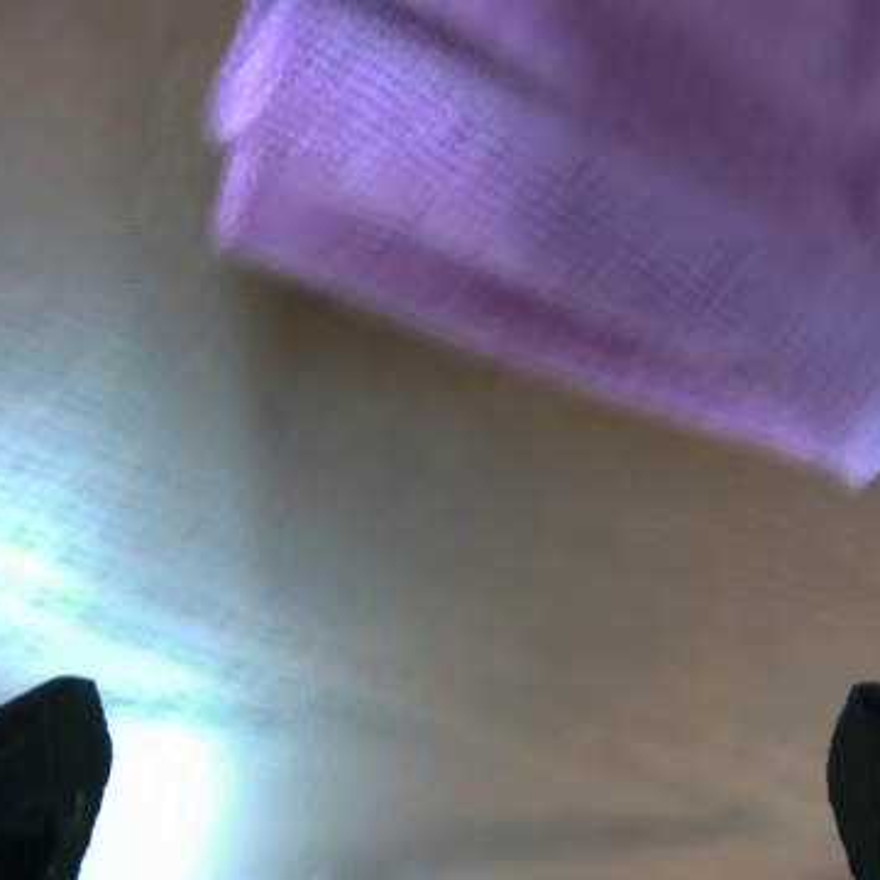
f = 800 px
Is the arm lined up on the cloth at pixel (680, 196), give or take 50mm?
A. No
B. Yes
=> A
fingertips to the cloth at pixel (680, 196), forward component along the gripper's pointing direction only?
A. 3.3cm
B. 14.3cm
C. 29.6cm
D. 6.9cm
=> D
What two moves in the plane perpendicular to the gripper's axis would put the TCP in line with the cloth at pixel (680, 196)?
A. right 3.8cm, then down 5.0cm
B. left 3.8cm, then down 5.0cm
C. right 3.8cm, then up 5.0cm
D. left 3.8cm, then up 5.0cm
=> C
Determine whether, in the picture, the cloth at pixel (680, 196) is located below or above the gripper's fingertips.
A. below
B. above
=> B
